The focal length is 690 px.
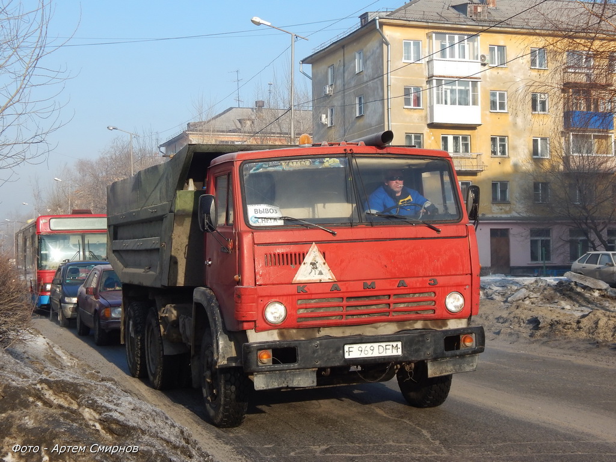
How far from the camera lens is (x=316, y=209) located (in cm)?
588

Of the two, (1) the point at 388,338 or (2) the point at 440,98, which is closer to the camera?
(1) the point at 388,338

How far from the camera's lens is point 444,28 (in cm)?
4394

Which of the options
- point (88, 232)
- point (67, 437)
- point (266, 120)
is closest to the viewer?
point (67, 437)

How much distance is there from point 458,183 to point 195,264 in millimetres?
2733

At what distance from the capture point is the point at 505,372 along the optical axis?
895 cm

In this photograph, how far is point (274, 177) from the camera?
19.5ft

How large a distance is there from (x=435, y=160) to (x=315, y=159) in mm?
1158

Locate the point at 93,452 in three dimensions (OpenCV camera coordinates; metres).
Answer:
(-1.21, 1.25, 3.92)

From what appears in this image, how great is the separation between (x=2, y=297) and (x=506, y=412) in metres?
6.19

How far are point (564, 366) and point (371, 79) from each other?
119 ft

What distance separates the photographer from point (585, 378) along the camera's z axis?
8.34 metres

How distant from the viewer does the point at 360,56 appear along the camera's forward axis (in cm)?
4531

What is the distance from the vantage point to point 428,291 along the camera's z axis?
230 inches

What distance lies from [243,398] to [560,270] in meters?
41.3

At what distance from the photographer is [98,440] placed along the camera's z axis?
4188mm

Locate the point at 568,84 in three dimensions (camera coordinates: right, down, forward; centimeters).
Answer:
(454, -255, 1209)

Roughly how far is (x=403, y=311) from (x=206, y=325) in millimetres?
1875

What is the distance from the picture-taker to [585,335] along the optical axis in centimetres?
1154

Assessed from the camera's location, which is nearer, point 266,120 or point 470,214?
point 470,214

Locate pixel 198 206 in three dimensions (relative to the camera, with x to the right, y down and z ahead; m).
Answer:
(-1.02, -0.23, 6.49)

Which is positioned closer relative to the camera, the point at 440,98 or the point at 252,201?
the point at 252,201

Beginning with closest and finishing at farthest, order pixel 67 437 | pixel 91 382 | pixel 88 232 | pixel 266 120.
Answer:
pixel 67 437 → pixel 91 382 → pixel 88 232 → pixel 266 120
